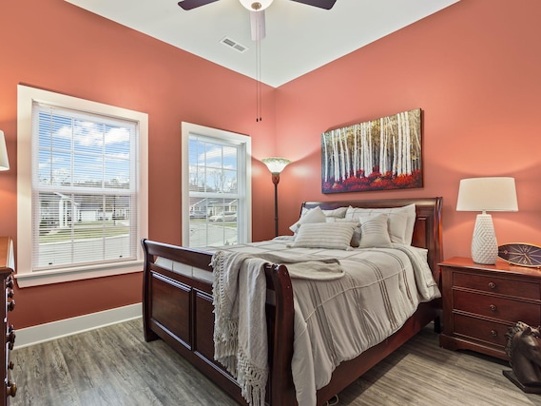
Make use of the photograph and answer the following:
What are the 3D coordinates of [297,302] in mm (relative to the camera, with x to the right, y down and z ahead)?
(128, 487, 1409)

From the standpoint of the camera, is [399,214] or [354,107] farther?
[354,107]

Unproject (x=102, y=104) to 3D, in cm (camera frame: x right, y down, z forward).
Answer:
(-174, -102, 291)

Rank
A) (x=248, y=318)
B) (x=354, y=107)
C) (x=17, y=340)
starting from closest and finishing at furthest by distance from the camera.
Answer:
(x=248, y=318)
(x=17, y=340)
(x=354, y=107)

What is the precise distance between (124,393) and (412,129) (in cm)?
343

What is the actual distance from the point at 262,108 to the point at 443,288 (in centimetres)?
340

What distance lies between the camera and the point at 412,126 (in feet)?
10.3

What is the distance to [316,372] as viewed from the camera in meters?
1.39

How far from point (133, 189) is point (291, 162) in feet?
7.61

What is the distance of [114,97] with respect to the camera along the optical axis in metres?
3.00

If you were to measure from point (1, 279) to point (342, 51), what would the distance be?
3978mm

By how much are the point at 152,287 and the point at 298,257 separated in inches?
54.1

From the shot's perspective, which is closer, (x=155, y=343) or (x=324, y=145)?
(x=155, y=343)

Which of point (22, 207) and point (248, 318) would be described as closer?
point (248, 318)

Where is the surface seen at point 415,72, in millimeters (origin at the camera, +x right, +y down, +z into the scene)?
(1555, -1407, 3166)

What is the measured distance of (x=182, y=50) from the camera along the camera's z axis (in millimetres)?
3544

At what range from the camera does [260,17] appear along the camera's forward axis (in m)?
2.54

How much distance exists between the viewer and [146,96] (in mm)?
3244

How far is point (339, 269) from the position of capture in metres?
1.75

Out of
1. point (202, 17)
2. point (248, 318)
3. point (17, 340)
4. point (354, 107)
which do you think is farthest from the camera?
point (354, 107)

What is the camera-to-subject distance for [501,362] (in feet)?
7.42

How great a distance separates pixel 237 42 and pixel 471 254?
336cm

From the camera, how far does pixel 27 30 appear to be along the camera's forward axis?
2497mm
